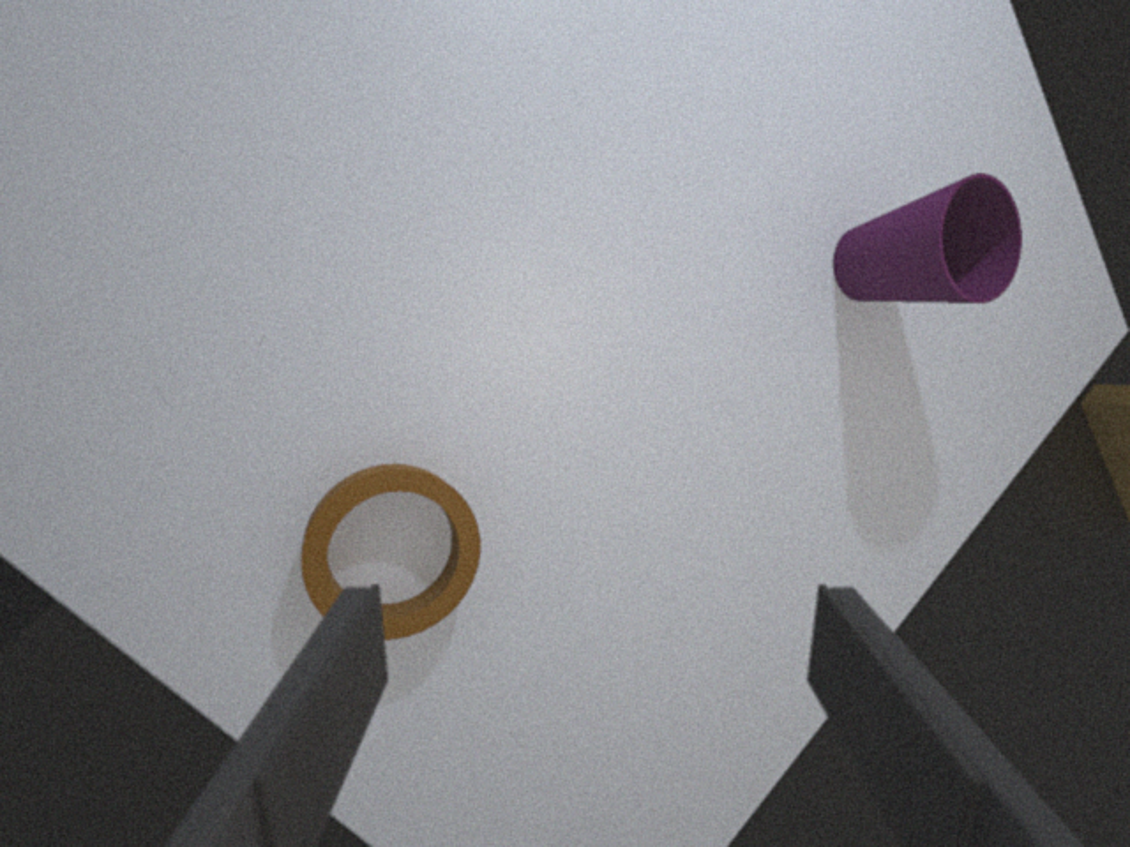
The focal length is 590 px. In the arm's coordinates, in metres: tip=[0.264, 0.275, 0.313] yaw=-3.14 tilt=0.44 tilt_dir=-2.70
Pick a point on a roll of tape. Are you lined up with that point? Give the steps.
Roll of tape: pixel (445, 583)
Going straight down, the gripper lands at: (386, 438)
Offset right in the picture ≈ 0.032 m
Offset up in the picture ≈ -0.090 m
Picture right, in the arm's axes = (cos(yaw), sin(yaw)) = (cos(-3.14), sin(-3.14)) = (-1.000, -0.002)
Picture up, in the arm's axes = (-sin(yaw), cos(yaw)) = (0.002, -1.000)
Move = offset right × picture right + offset up × picture up = 0.032 × (-1.000, -0.002) + (-0.090) × (0.002, -1.000) = (-0.032, 0.090) m
New position = tip + move = (0.264, 0.275) + (-0.032, 0.090) = (0.232, 0.365) m
Length of the move = √((-0.032)² + 0.090²) = 0.096 m
Lined up (within 0.02 m)? 0.096 ≥ 0.02, so no
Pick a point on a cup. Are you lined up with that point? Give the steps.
Cup: pixel (913, 247)
Going straight down, the gripper lands at: (386, 438)
Offset right in the picture ≈ 0.354 m
Offset up in the picture ≈ 0.130 m
Picture right, in the arm's axes = (cos(yaw), sin(yaw)) = (cos(-3.14), sin(-3.14)) = (-1.000, -0.002)
Picture up, in the arm's axes = (-sin(yaw), cos(yaw)) = (0.002, -1.000)
Move = offset right × picture right + offset up × picture up = 0.354 × (-1.000, -0.002) + 0.130 × (0.002, -1.000) = (-0.354, -0.131) m
New position = tip + move = (0.264, 0.275) + (-0.354, -0.131) = (-0.090, 0.144) m
Length of the move = √((-0.354)² + (-0.131)²) = 0.377 m
Lined up (within 0.02 m)? 0.377 ≥ 0.02, so no
